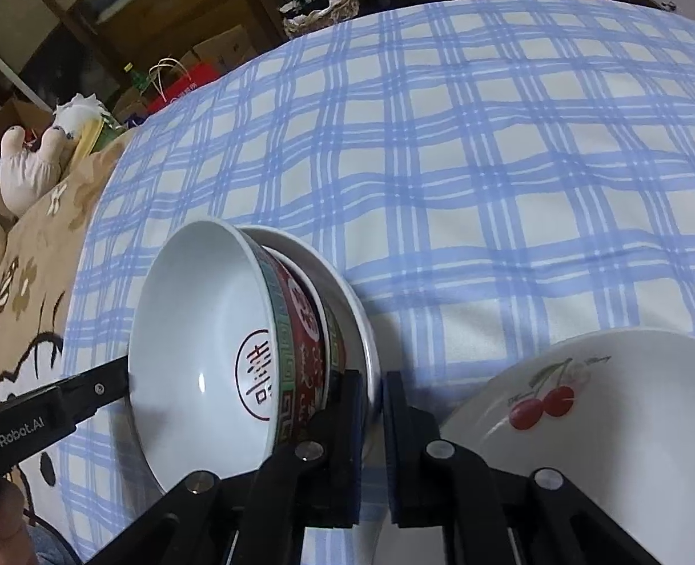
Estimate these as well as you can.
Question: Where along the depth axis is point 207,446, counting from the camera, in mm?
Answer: approx. 149 mm

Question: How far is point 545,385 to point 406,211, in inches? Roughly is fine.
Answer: approx. 5 in

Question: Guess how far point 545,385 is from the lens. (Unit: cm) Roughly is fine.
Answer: approx. 11 cm

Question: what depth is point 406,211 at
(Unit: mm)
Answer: approx. 189 mm

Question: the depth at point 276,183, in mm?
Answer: approx. 244 mm

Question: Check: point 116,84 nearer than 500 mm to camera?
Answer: no

